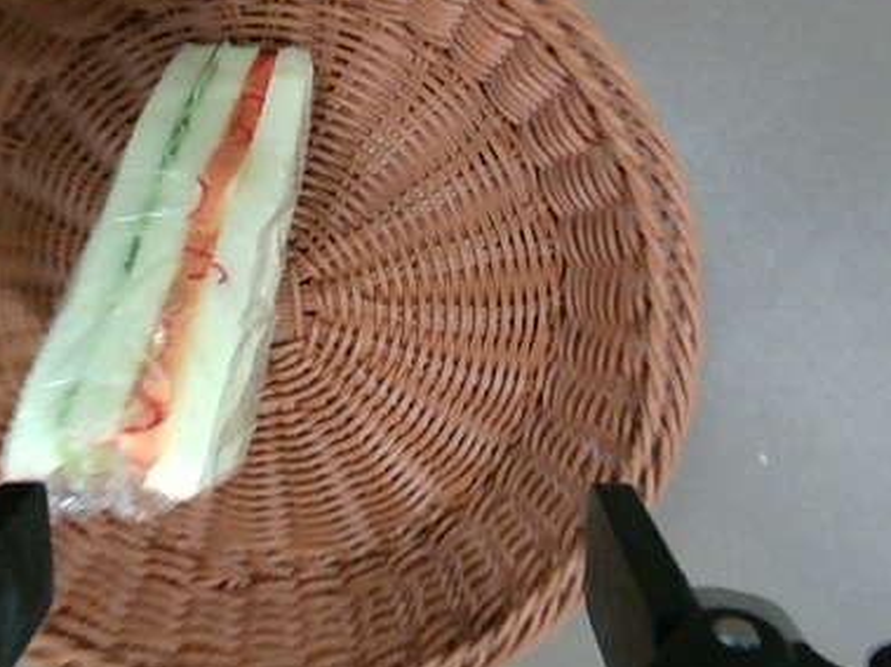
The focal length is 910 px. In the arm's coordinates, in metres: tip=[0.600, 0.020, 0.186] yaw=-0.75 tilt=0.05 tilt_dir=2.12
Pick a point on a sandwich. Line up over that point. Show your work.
Sandwich: at (172, 290)
Where the gripper would land: (381, 280)
Offset right in the picture ≈ -0.052 m
Offset up in the picture ≈ 0.017 m
Picture right, in the arm's axes = (cos(yaw), sin(yaw)) = (cos(-0.75), sin(-0.75)) = (0.732, -0.682)
Picture up, in the arm's axes = (-sin(yaw), cos(yaw)) = (0.682, 0.732)
Move = offset right × picture right + offset up × picture up = -0.052 × (0.732, -0.682) + 0.017 × (0.682, 0.732) = (-0.026, 0.048) m
Target = tip + move = (0.600, 0.020) + (-0.026, 0.048) = (0.574, 0.068) m
Distance to move = √((-0.026)² + 0.048²) = 0.055 m
Lined up before the move (within 0.02 m)? 0.055 ≥ 0.02, so no
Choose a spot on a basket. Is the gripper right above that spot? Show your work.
Basket: at (506, 170)
Where the gripper would land: (381, 280)
Offset right in the picture ≈ 0.045 m
Offset up in the picture ≈ 0.039 m
Picture right, in the arm's axes = (cos(yaw), sin(yaw)) = (cos(-0.75), sin(-0.75)) = (0.732, -0.682)
Picture up, in the arm's axes = (-sin(yaw), cos(yaw)) = (0.682, 0.732)
Move = offset right × picture right + offset up × picture up = 0.045 × (0.732, -0.682) + 0.039 × (0.682, 0.732) = (0.060, -0.002) m
Target = tip + move = (0.600, 0.020) + (0.060, -0.002) = (0.660, 0.018) m
Distance to move = √(0.060² + (-0.002)²) = 0.060 m
Lined up (within 0.02 m)? 0.060 ≥ 0.02, so no
